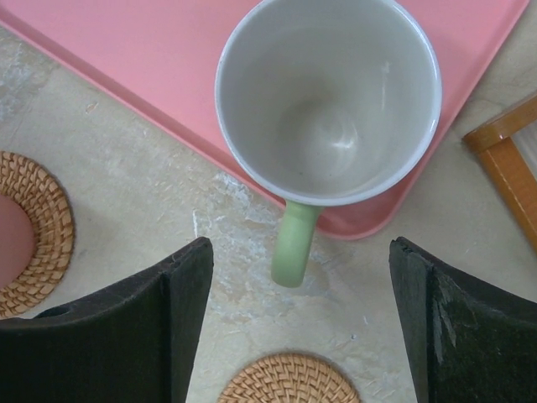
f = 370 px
How deep is the tan coaster located at column 0, row 170 relative to the fingertips, in the gripper's pointing direction? Use a full sentence.
Answer: In the pointing direction, the distance still to close between the jaws and the tan coaster located at column 0, row 170 is 0.078m.
Where does the pink tray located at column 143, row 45 sit laterally compared with the fingertips? Use a full sentence.
Answer: Centering the tool tip on the pink tray calls for a sideways translation of 0.101m to the left.
Advance the TCP 0.1m along its approach direction: would it remain short of the pink tray?
Answer: Yep
How far do I shift left or right to line up with the tan coaster located at column 0, row 170? Use a full sentence.
Answer: The side-to-side move that centers the gripper on the tan coaster located at column 0, row 170 is 0.189m to the left.
